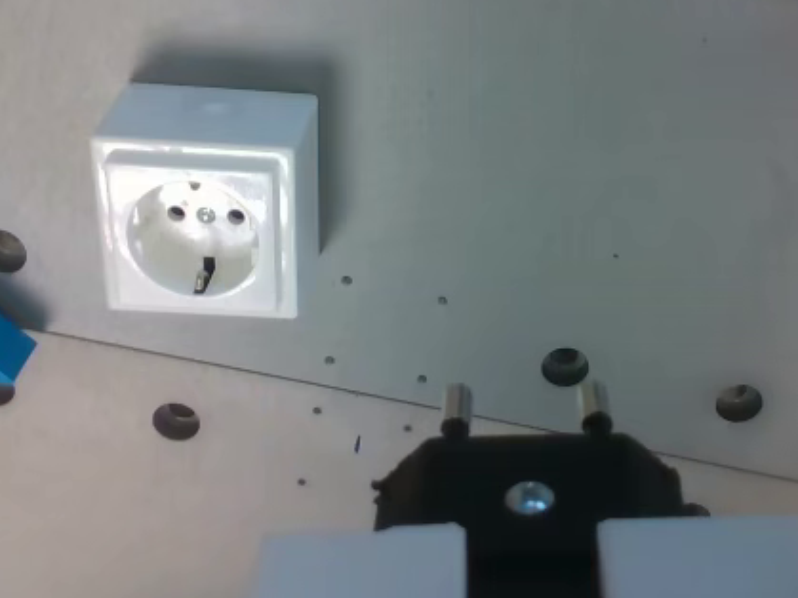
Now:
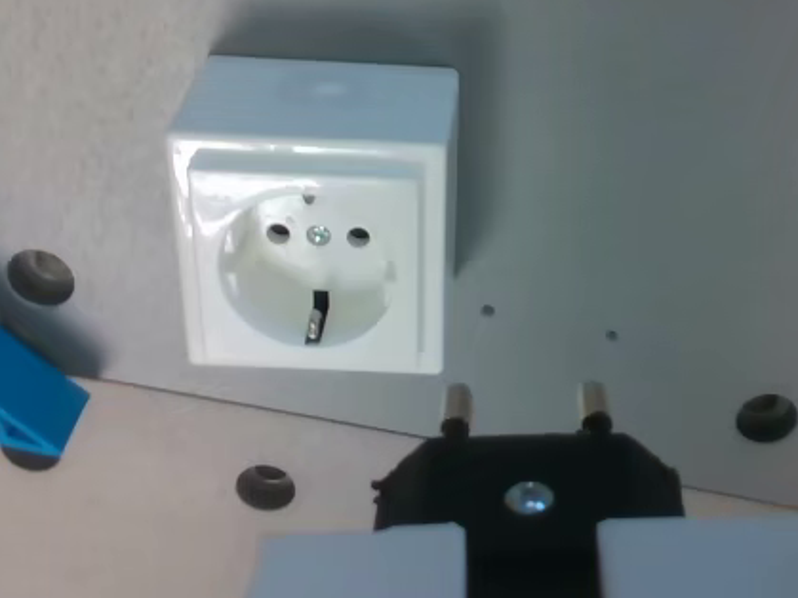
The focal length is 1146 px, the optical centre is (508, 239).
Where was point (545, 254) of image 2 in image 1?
[388, 236]
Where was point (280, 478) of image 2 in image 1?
[190, 416]
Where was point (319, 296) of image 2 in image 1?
[207, 260]
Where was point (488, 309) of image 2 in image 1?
[347, 279]
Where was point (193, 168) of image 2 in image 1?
[109, 162]
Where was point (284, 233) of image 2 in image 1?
[181, 213]
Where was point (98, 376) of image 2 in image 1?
[43, 329]
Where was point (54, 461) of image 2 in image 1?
[8, 396]
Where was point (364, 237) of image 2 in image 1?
[240, 217]
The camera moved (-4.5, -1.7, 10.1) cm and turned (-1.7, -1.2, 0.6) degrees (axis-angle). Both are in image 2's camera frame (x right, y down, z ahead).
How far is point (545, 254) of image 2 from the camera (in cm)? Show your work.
Match in image 1: (388, 236)
Lens distortion: small
Without the rotation = (388, 236) rotated by (1.7, 1.2, -0.6) degrees = (412, 203)
Shift in x = 412 - 545 = -133 px
Pixels from centre = 412 - 508 = -96 px
Depth = (focal length × move right - pixels from centre × move ahead) / shift = (1146 × (-4.5) - (-96) × 10.1) / (-133) = (-5157 - (-969.6)) / (-133) = -4187.4 / (-133) = 31.5 cm
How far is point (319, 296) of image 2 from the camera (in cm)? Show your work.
Match in image 1: (207, 260)
Lens distortion: small
Without the rotation = (207, 260) rotated by (1.7, 1.2, -0.6) degrees = (233, 229)
Shift in x = 233 - 319 = -86 px
Pixels from centre = 233 - 508 = -275 px
Depth = (focal length × move right - pixels from centre × move ahead) / shift = (1146 × (-4.5) - (-275) × 10.1) / (-86) = (-5157 - (-2777.5)) / (-86) = -2379.5 / (-86) = 27.7 cm
